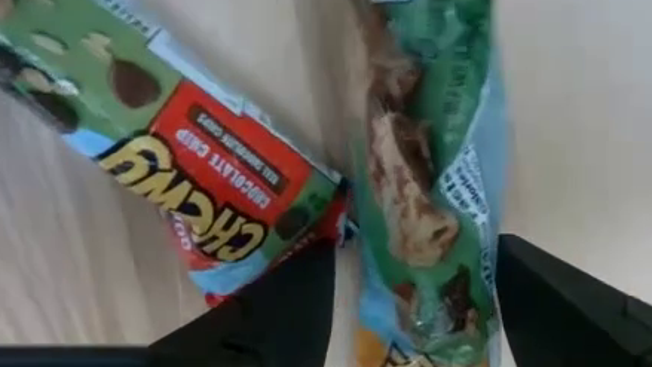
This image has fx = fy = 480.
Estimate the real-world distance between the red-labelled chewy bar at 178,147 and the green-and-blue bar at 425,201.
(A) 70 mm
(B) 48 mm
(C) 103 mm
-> (B) 48 mm
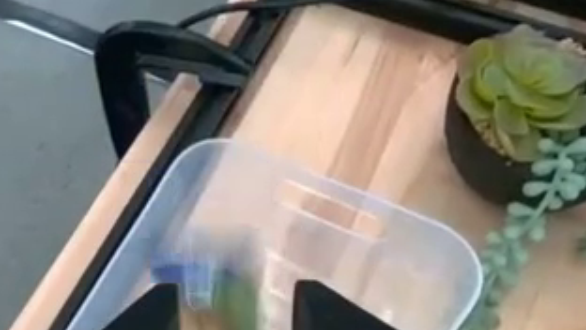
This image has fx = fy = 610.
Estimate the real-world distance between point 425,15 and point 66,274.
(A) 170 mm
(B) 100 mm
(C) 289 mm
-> (C) 289 mm
